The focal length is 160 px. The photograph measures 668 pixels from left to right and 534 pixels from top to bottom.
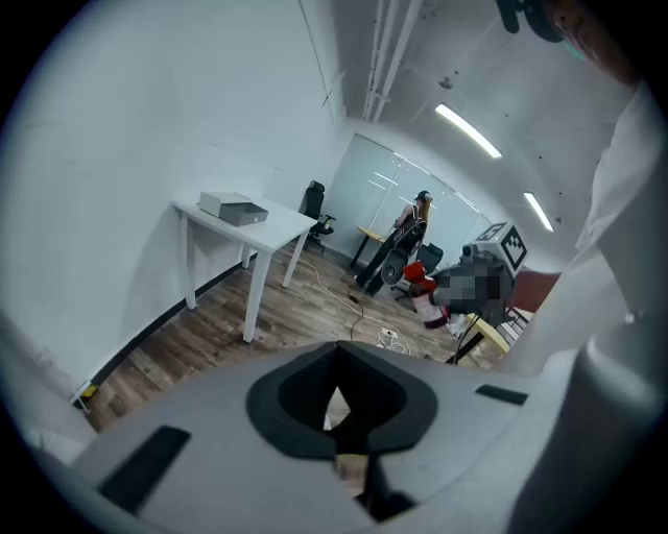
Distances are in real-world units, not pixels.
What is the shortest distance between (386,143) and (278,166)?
2.45 metres

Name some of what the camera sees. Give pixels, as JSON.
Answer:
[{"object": "flat grey case", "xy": [232, 208]}]

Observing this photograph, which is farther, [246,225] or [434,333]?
[434,333]

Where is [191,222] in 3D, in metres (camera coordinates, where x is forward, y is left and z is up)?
(0.637, 0.754, 0.228)

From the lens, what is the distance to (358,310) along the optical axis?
1791 mm

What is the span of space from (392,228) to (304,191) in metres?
1.89

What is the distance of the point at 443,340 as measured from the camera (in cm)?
197.0

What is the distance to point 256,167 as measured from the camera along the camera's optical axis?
40.24 inches

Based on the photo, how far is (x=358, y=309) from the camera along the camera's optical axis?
5.914 ft

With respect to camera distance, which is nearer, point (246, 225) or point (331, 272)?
point (246, 225)

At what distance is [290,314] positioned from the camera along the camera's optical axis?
4.222 ft

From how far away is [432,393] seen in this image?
42mm

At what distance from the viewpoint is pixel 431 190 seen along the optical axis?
2.78m

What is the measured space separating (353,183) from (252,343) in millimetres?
3043

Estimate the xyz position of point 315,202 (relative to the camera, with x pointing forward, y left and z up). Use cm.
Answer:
(280.3, 37.5, 118.5)

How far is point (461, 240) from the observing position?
3046mm

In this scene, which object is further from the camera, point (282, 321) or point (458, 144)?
point (458, 144)

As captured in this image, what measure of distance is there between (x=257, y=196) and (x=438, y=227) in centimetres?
342.9
